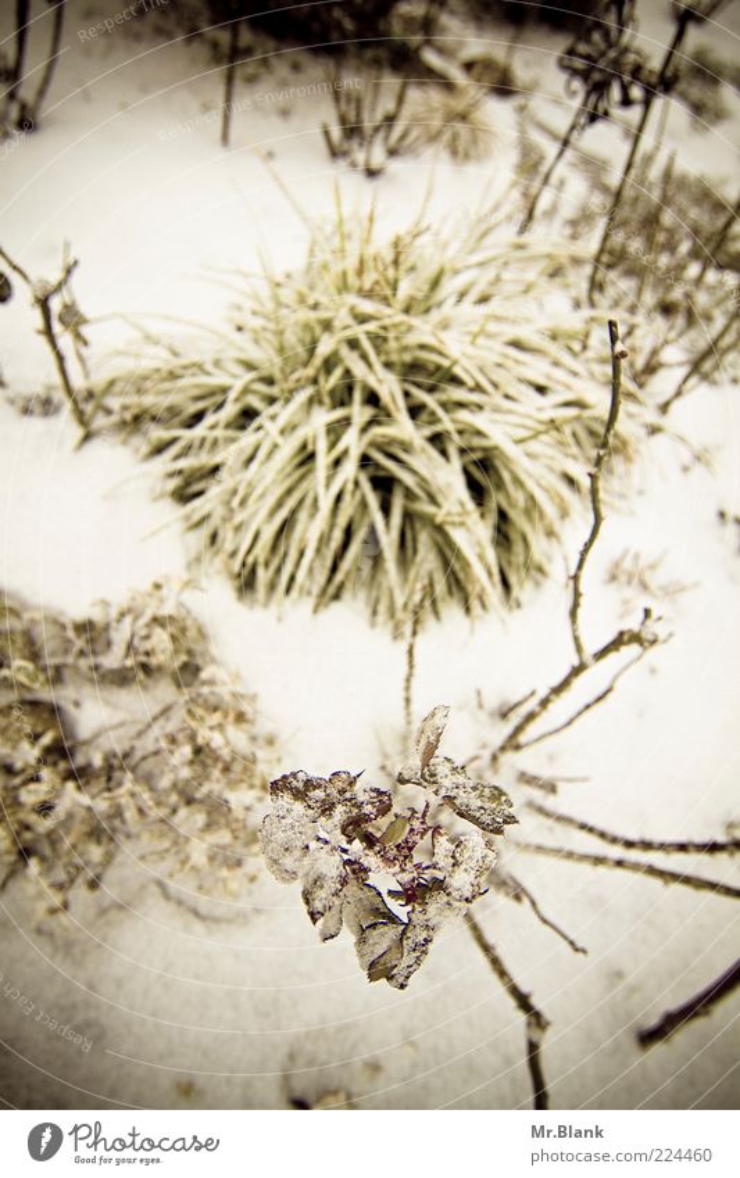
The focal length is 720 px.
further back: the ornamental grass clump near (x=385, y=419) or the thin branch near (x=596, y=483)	The ornamental grass clump
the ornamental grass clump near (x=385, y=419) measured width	39.5 cm
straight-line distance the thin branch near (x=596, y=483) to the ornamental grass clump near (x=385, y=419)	24.6 cm
